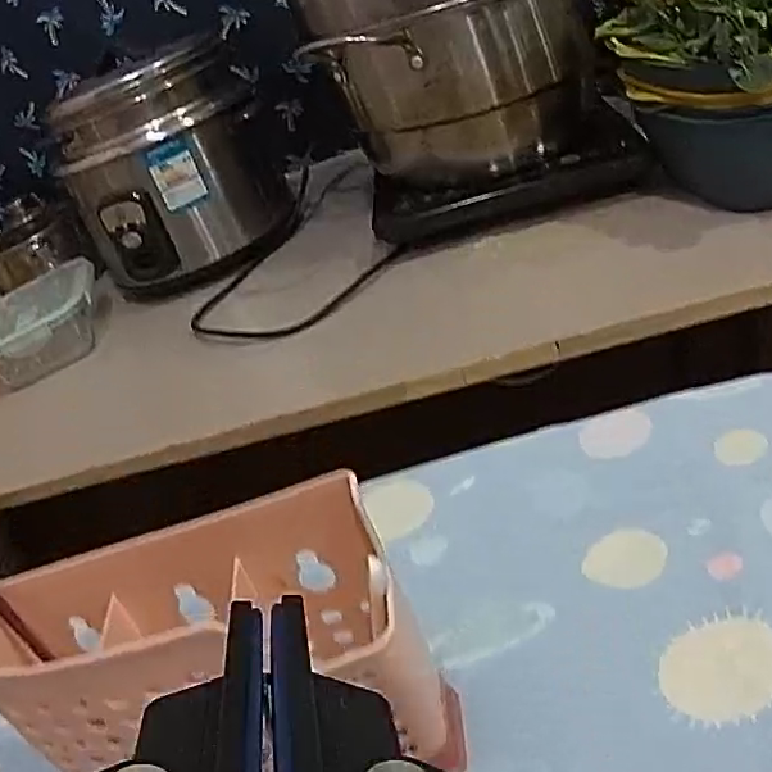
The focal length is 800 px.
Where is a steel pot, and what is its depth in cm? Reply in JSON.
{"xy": [173, 185], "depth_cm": 82.3}
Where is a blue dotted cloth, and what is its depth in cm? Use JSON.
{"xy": [700, 613], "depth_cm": 34.2}
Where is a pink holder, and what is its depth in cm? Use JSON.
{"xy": [137, 613], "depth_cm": 35.8}
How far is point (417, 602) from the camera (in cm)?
43.8
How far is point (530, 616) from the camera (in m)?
0.394
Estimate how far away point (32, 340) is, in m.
0.843
